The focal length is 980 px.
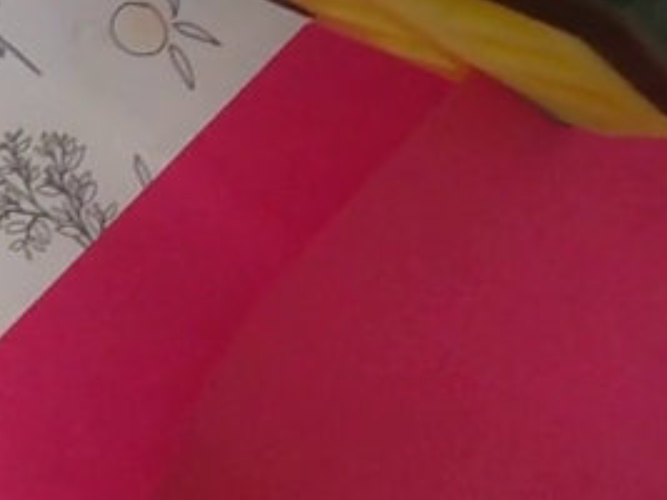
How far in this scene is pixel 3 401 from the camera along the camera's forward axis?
0.136 meters

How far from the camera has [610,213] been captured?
13.3 cm

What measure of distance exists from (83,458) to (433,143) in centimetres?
6.6

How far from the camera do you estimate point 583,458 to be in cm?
14.0

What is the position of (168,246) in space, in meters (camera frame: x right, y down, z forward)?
(-0.024, -0.001, 0.144)

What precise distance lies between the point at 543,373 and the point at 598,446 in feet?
0.050

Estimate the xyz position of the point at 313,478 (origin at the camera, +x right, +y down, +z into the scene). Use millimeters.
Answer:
(-3, 29, 125)

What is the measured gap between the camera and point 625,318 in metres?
0.138

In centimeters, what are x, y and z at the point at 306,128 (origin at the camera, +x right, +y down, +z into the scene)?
(-0.5, -1.8, 14.9)

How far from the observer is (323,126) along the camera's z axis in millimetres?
150

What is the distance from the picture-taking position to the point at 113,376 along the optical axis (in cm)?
14.1

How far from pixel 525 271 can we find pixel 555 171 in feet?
0.042

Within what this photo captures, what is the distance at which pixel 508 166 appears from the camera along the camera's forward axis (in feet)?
0.410

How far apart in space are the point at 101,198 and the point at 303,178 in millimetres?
30

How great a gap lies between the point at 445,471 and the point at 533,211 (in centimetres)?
3.5

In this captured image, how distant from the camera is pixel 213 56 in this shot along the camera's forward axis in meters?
0.149

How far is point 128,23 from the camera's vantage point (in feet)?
0.479
